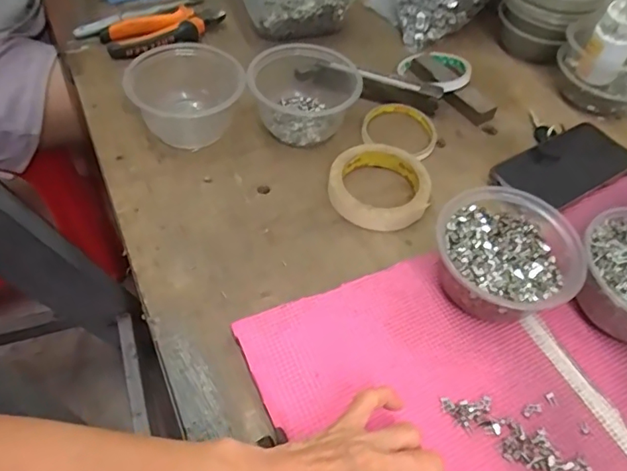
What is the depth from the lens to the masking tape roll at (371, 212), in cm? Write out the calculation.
Edges: (328, 187), (431, 187)
Real size across the line of sight ≈ 10.2 cm
Size in the image = 431 - 328 = 103 px
Focal length ≈ 530 px
Depth = focal length · real size / size in the image = 530 · 10.2 / 103 = 52.5 cm
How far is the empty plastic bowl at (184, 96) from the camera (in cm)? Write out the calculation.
Edges: (122, 86), (245, 86)
Real size across the line of sight ≈ 12.7 cm
Size in the image = 245 - 122 = 123 px
Depth = focal length · real size / size in the image = 530 · 12.7 / 123 = 54.7 cm
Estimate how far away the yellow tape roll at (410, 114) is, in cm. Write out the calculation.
Edges: (364, 118), (437, 141)
Real size across the line of sight ≈ 8.6 cm
Size in the image = √((437 - 364)² + (141 - 118)²) = 77 px
Depth = focal length · real size / size in the image = 530 · 8.6 / 77 = 59.2 cm
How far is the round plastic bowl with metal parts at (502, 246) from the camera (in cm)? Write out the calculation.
Edges: (438, 254), (587, 254)
Real size across the line of sight ≈ 12.5 cm
Size in the image = 587 - 438 = 149 px
Depth = focal length · real size / size in the image = 530 · 12.5 / 149 = 44.5 cm
